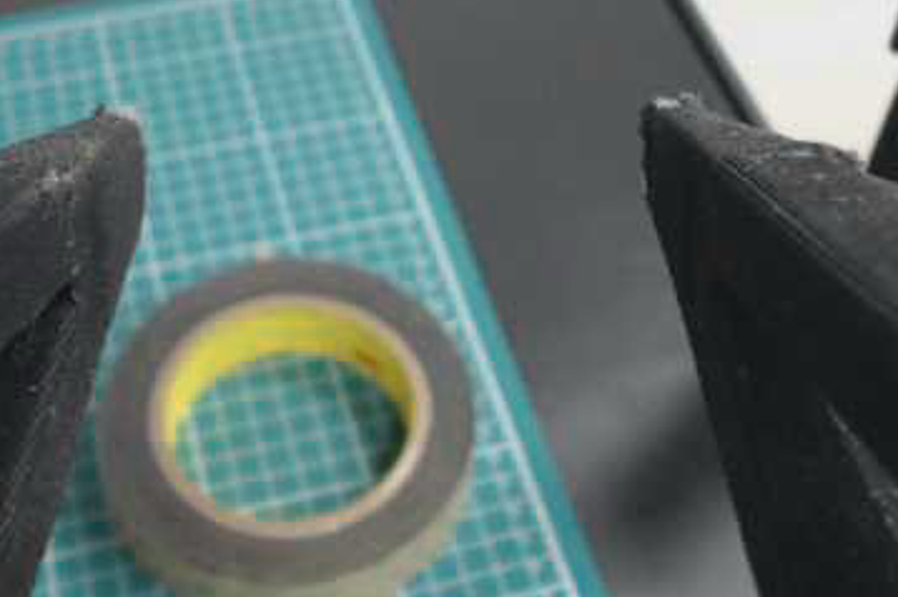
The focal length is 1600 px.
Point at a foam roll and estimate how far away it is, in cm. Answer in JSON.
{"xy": [242, 568], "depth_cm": 45.9}
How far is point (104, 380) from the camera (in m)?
0.529
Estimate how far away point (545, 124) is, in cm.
61.9
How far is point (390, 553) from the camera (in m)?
0.463
